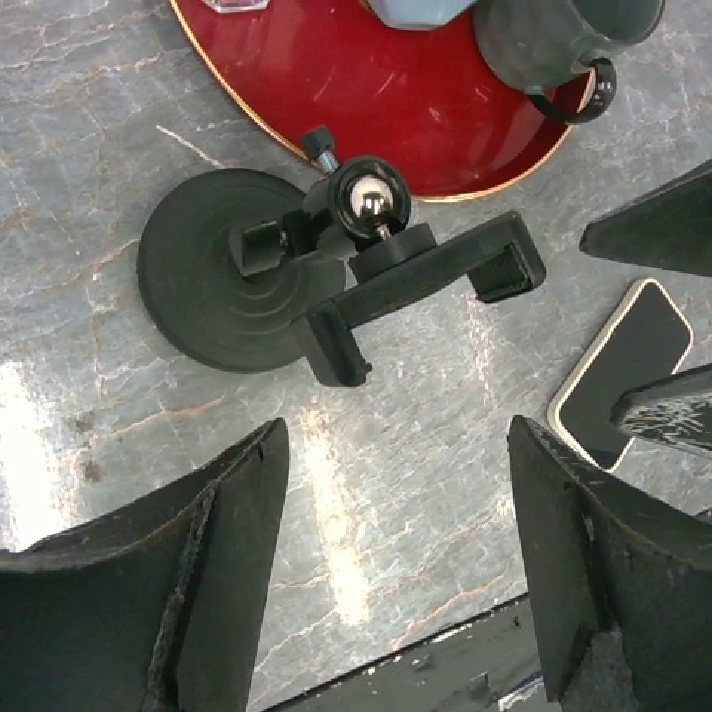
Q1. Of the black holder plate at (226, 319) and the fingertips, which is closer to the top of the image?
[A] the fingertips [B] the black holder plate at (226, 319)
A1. [B]

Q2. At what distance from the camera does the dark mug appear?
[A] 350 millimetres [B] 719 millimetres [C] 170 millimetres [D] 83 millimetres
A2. [A]

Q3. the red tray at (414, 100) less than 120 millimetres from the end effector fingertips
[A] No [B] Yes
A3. [A]

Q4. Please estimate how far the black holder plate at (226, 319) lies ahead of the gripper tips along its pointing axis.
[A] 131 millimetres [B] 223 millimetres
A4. [A]

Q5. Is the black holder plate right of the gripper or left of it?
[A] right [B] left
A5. [B]

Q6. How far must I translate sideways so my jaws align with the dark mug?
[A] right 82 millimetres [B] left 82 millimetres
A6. [A]

